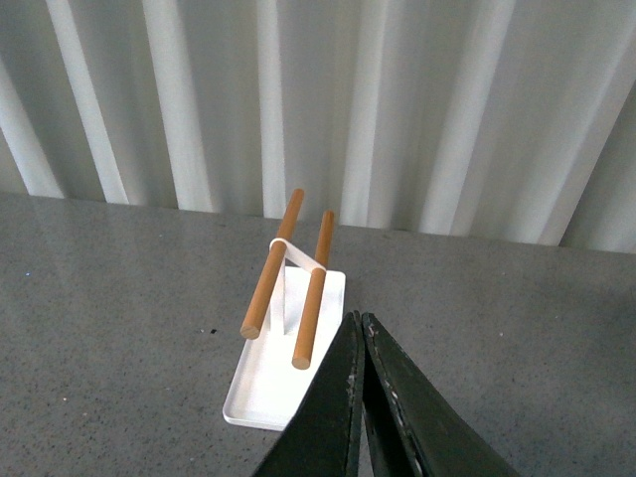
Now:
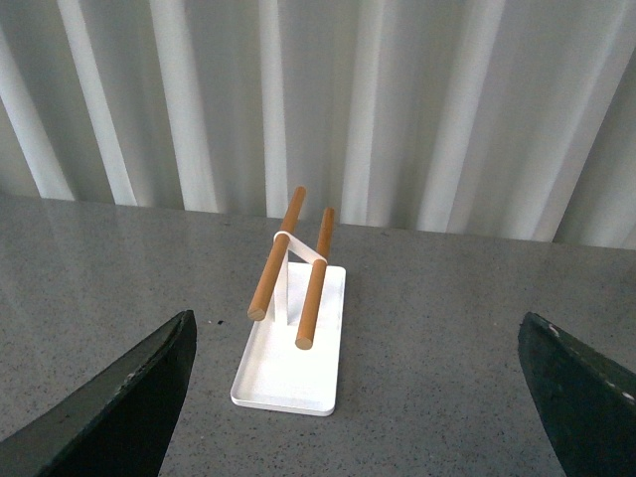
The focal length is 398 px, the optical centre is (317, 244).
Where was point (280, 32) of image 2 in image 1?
[279, 24]
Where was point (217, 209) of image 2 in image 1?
[212, 208]
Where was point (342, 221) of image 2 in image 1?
[342, 222]
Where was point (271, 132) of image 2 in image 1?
[269, 130]
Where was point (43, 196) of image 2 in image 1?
[31, 193]
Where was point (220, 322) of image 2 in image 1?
[213, 331]
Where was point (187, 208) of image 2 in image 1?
[181, 207]
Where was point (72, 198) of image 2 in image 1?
[61, 195]
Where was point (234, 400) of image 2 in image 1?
[226, 419]
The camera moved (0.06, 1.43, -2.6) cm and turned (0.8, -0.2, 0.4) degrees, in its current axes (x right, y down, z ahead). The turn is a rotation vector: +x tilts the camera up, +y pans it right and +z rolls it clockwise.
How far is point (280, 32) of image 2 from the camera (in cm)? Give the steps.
Match in image 1: (279, 24)
Lens distortion: small
With the camera's turn undone = (279, 24) rotated by (-0.8, 0.2, -0.4) degrees = (279, 32)
Disparity in x = 279 − 280 = -1 px, too small to triangulate
Depth by eye ≈ 54.9 cm
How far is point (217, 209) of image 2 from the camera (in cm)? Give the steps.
Match in image 1: (212, 208)
Lens distortion: small
With the camera's turn undone = (212, 208) rotated by (-0.8, 0.2, -0.4) degrees = (213, 214)
Disparity in y = 214 − 209 = 5 px, too small to triangulate
Depth by eye ≈ 75.1 cm
